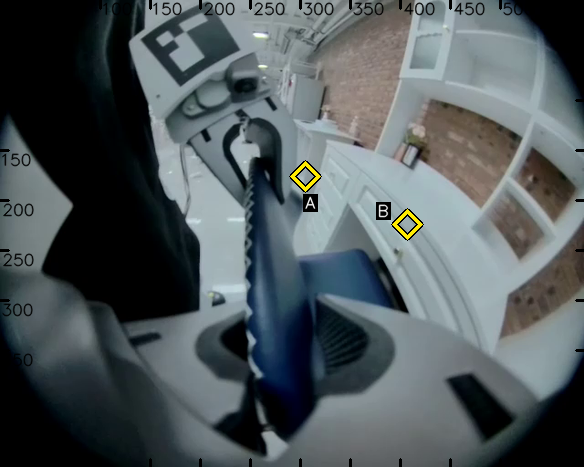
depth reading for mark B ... 29.4 cm
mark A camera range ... 144.8 cm
